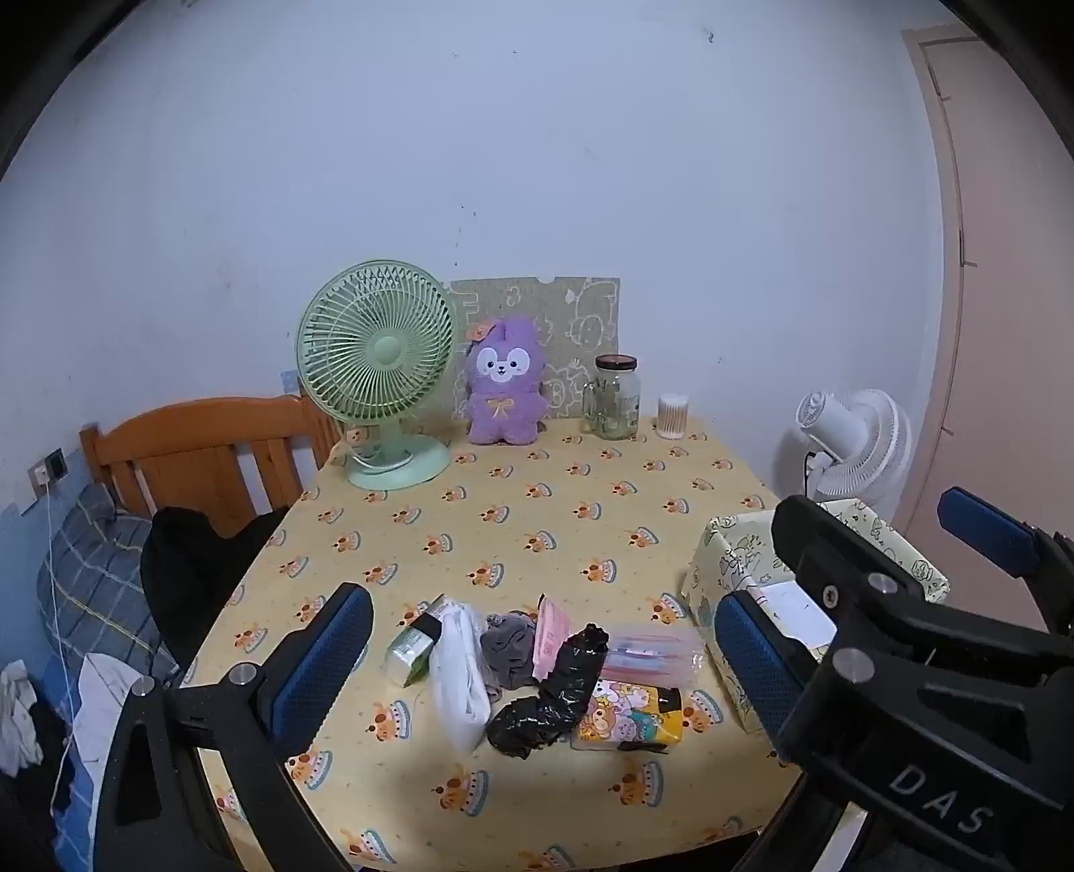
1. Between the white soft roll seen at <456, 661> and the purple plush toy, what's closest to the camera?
Of the two, the white soft roll seen at <456, 661> and the purple plush toy, the one nearest the camera is the white soft roll.
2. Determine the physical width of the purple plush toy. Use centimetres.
From the image, the width of the purple plush toy is estimated at 12.7 centimeters.
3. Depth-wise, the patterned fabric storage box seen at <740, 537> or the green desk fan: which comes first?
Comparing the patterned fabric storage box seen at <740, 537> with the green desk fan, the nearer to the camera is the patterned fabric storage box.
